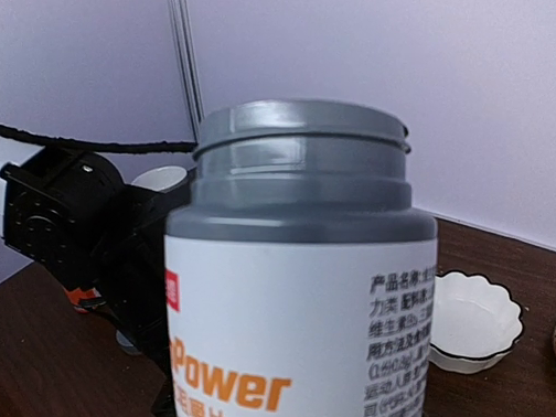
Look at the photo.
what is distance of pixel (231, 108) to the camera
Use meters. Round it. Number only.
0.06

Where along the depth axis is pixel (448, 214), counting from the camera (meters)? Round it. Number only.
0.63

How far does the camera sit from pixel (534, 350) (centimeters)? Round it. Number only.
35

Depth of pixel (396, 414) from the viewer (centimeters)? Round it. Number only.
6

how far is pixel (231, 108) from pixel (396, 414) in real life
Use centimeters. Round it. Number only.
6

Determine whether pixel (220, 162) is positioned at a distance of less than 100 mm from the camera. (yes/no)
Yes

